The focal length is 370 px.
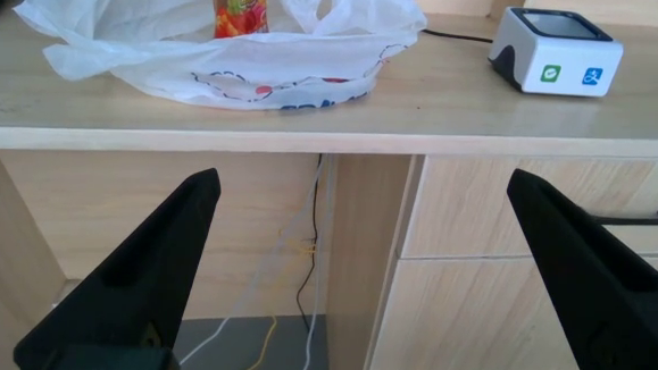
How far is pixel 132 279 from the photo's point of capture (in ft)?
0.273

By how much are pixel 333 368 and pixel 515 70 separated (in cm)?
79.4

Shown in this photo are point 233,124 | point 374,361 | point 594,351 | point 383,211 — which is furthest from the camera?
point 374,361

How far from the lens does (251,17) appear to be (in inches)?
15.14

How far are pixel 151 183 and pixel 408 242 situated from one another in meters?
0.694

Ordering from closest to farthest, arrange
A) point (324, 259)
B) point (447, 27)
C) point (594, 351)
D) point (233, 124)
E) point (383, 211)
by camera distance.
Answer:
point (594, 351) < point (233, 124) < point (383, 211) < point (447, 27) < point (324, 259)

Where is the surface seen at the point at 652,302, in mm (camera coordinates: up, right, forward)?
(-25, 69, 75)

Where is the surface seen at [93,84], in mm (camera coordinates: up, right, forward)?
(93, -219, 352)

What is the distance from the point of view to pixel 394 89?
0.370 meters

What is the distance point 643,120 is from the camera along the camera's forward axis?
35.3 centimetres

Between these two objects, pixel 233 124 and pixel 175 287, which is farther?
pixel 233 124

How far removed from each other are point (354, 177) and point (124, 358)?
54.6 centimetres

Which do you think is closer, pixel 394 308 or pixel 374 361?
pixel 394 308

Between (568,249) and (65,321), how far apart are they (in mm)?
115

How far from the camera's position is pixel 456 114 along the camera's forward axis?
339mm

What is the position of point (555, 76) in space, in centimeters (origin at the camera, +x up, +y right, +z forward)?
(11.1, 23.1, 37.4)

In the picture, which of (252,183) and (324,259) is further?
(324,259)

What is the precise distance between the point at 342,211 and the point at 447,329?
0.297 m

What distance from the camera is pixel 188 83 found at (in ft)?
1.027

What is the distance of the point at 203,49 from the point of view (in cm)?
29.1

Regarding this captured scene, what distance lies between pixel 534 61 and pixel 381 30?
0.516 ft

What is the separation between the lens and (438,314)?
0.458m

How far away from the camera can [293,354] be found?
1.077 meters
